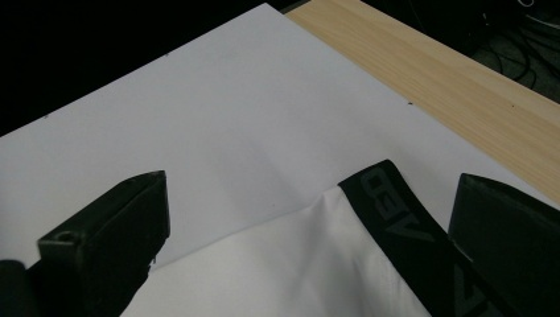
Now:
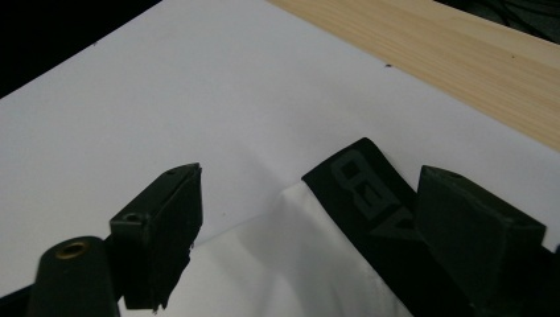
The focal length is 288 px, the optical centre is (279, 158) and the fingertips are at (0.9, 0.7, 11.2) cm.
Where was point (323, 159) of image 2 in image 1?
[355, 171]
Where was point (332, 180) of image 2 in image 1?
[360, 188]
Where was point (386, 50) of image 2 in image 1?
[409, 88]
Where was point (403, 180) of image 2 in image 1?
[413, 194]
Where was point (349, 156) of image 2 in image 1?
[375, 172]
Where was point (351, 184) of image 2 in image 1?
[375, 193]
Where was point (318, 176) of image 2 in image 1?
[351, 184]
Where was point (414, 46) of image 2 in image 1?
[432, 87]
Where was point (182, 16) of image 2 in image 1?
[242, 39]
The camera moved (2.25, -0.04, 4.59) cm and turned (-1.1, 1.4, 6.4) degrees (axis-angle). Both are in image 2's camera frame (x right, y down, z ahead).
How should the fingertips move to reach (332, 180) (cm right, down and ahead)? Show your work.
Match in image 1: (360, 188)
Lens distortion: small
Without the rotation = (360, 188) rotated by (1.1, -1.4, -6.4) degrees = (355, 174)
Parallax in x = 355 - 332 = 23 px
Pixels from centre = 355 - 279 = 76 px
Depth = (focal length × move right - pixels from centre × move ahead) / parallax = (288 × 2.25 - 76 × 4.59) / 23 = (648 - 348.84) / 23 = 299.16 / 23 = 13.0 cm
Right of the camera = (x - centre x) × depth / focal length = (332 - 279) × 13.0 / 288 = 2.4 cm
Down from the camera = (y - centre y) × depth / focal length = (180 - 158) × 13.0 / 288 = 1.0 cm
From the fingertips = (right, down, depth) - fingertips = (2.4, 1.0, 13.0) - (0.9, 0.7, 11.2) = (1.5, 0.3, 1.8) cm
Between the fingers? no
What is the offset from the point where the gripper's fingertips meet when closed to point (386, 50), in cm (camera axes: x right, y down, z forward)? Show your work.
Match in image 1: (409, 88)
Lens distortion: small
Without the rotation = (409, 88) rotated by (1.1, -1.4, -6.4) degrees = (392, 69)
Parallax in y = 69 - 50 = 19 px
Pixels from centre = 69 - 158 = -89 px
Depth = (focal length × move down - pixels from centre × move ahead) / parallax = (288 × (-0.04) - (-89) × 4.59) / 19 = (-11.52 - (-408.51)) / 19 = 396.99 / 19 = 20.9 cm
Right of the camera = (x - centre x) × depth / focal length = (386 - 279) × 20.9 / 288 = 7.8 cm
Down from the camera = (y - centre y) × depth / focal length = (50 - 158) × 20.9 / 288 = -7.8 cm
From the fingertips = (right, down, depth) - fingertips = (7.8, -7.8, 20.9) - (0.9, 0.7, 11.2) = (6.9, -8.5, 9.7) cm
Between the fingers? no
